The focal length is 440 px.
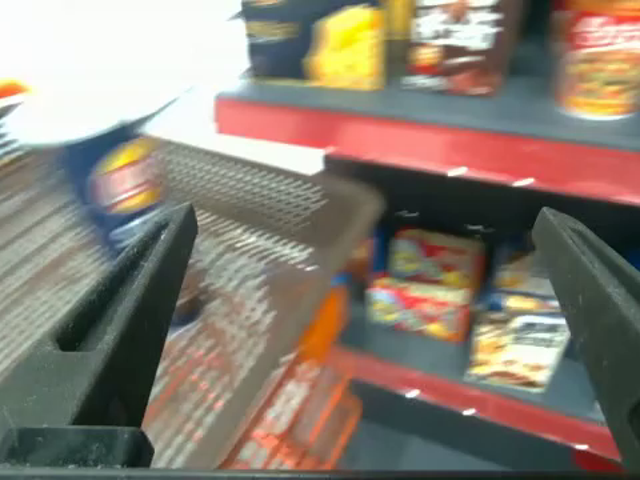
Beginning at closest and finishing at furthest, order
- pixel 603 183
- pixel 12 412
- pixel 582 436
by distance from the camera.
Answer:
pixel 12 412
pixel 603 183
pixel 582 436

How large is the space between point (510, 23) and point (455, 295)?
366 mm

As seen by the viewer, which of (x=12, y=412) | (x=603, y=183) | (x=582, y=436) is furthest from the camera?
(x=582, y=436)

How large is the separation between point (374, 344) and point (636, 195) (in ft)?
1.418

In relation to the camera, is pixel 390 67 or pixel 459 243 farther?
pixel 459 243

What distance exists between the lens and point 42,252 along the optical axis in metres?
0.458

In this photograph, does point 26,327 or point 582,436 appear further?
point 582,436

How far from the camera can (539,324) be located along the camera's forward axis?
0.547 m

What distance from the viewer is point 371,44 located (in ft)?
1.404

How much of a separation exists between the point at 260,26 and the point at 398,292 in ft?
1.325

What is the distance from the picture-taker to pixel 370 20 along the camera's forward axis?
41.2 cm

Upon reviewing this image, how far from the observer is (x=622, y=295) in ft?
0.296

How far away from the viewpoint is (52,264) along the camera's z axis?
44.6 cm

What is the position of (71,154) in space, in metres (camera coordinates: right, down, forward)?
(-0.140, -0.049, 0.252)

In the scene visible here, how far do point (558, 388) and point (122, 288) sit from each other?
0.684m

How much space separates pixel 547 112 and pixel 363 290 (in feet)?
1.387

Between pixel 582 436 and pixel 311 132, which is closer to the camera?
pixel 311 132

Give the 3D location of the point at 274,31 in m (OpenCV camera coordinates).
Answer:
(-0.045, -0.208, 0.442)

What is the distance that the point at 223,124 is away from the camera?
0.470 meters

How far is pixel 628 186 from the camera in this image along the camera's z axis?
0.365 m

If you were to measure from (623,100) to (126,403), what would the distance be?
45.0 centimetres

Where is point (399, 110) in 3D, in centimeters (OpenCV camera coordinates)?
(7.8, -12.6, 42.8)

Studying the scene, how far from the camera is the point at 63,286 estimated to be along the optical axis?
1.400ft
